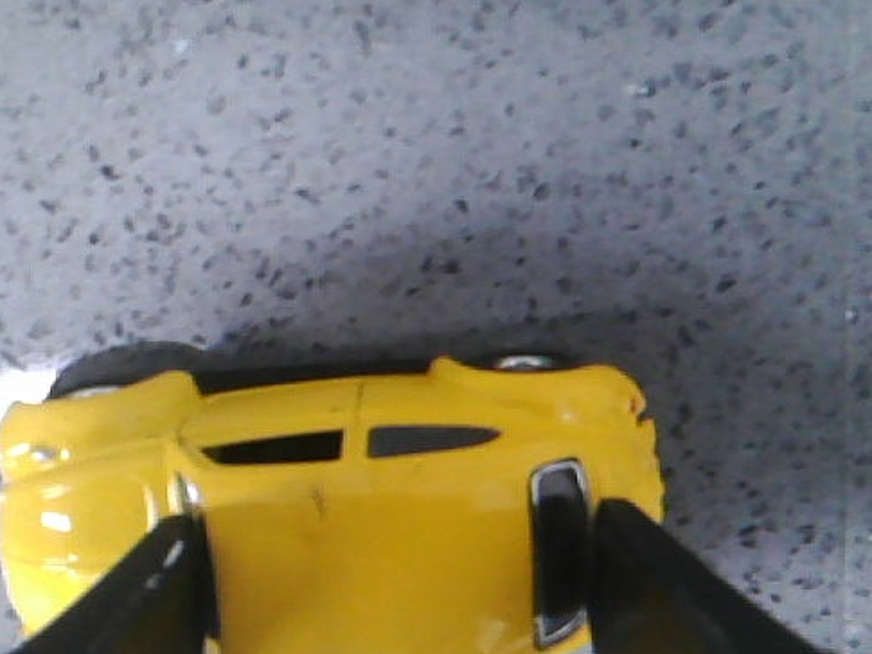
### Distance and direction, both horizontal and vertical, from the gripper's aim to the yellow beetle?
left: 0.003 meters, up: 0.009 meters

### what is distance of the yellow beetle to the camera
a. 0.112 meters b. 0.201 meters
a. 0.112 meters

